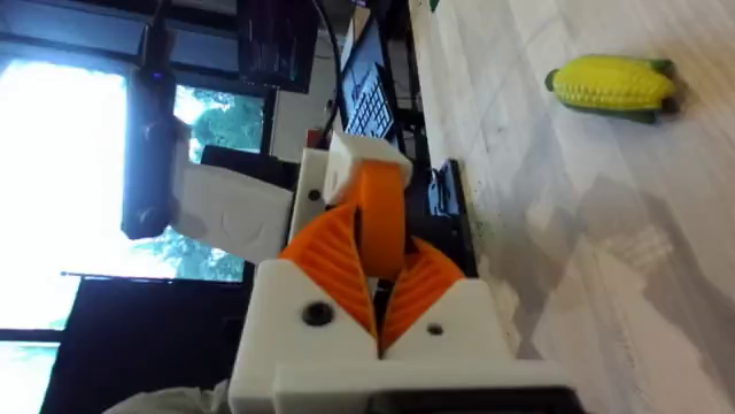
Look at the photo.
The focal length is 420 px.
Q1. Quick one: depth of the point at (84, 98)?
A1. 2.93 metres

Q2. Please tell me the depth of the point at (611, 396) as seen from the camera.
A2. 0.25 metres

Q3. Who is nearer to the camera, the point at (183, 208) or the point at (111, 343)?
A3. the point at (183, 208)

Q4. What depth does the camera see the point at (60, 50) at?
A4. 2.96 metres

Q5. Could you estimate how far the point at (47, 128) is from the camera?
A5. 2.78 metres

Q6. How far is the point at (121, 262) from where the picture was taken?
A6. 2.57 metres

